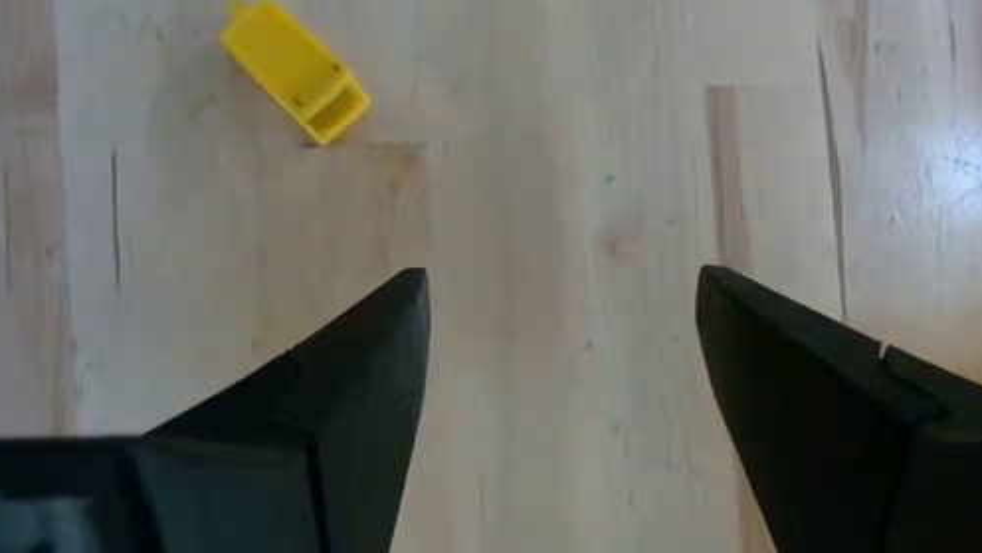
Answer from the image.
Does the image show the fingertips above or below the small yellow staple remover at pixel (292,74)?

below

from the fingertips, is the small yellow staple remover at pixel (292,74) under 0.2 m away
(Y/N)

Y

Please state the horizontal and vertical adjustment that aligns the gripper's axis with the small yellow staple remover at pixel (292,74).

left by 0.064 m; up by 0.029 m

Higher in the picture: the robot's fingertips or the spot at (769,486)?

the robot's fingertips

